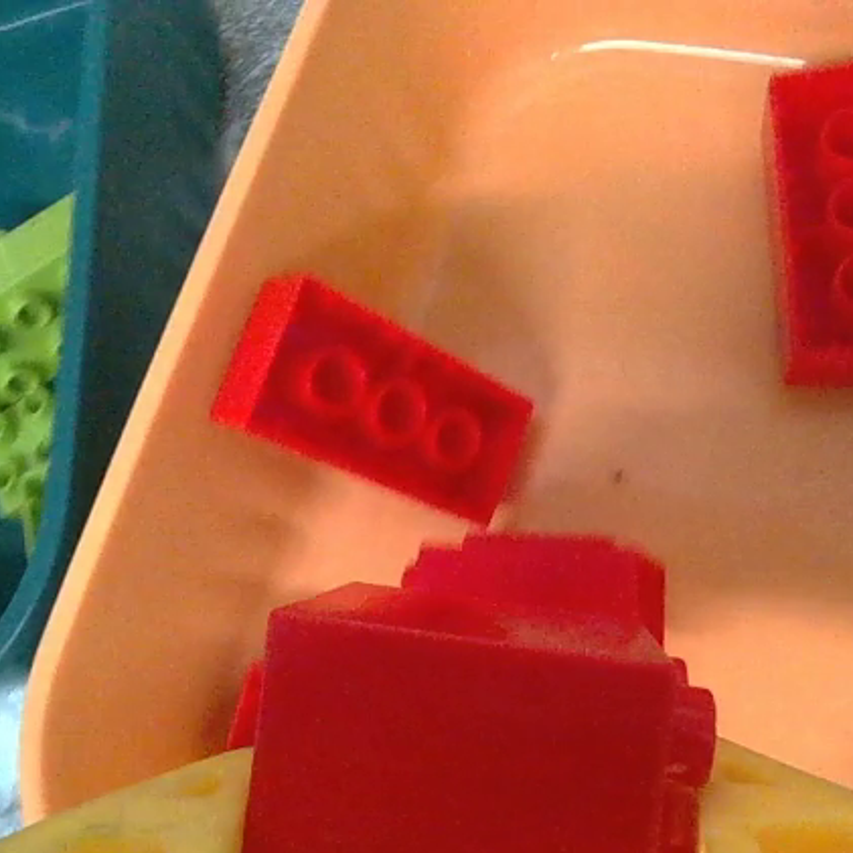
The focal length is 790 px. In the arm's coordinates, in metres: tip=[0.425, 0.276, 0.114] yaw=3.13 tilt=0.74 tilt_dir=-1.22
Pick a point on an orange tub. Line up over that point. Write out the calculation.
Orange tub: pixel (406, 122)
Going straight down, the gripper lands at: (461, 787)
Offset right in the image ≈ -0.028 m
Offset up in the image ≈ 0.140 m
Image right, in the arm's axes = (cos(yaw), sin(yaw)) = (cos(3.13), sin(3.13)) = (-1.000, 0.012)
Image up, in the arm's axes = (-sin(yaw), cos(yaw)) = (-0.012, -1.000)
Move = offset right * image right + offset up * image up = -0.028 * (-1.000, 0.012) + 0.140 * (-0.012, -1.000) = (0.026, -0.140) m
Target = tip + move = (0.425, 0.276) + (0.026, -0.140) = (0.451, 0.136) m
Length of the move = sqrt(0.026^2 + (-0.140)^2) = 0.142 m
Lined up before moving (within 0.02 m)? 0.142 >= 0.02, so no
